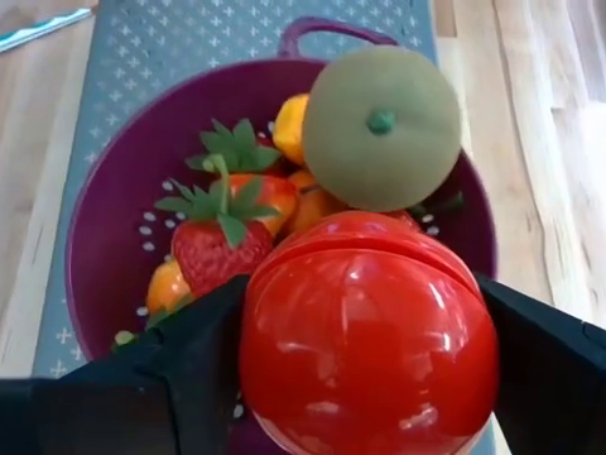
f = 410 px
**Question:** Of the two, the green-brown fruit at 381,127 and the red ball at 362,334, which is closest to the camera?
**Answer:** the red ball

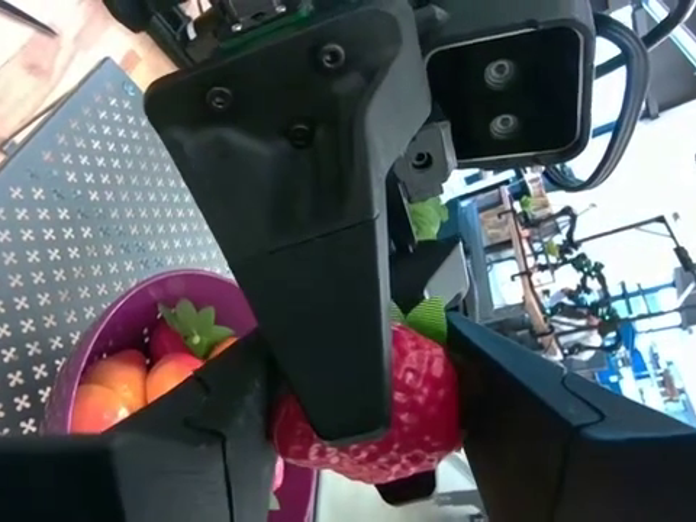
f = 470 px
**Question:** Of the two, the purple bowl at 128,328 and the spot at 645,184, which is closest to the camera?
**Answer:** the purple bowl at 128,328

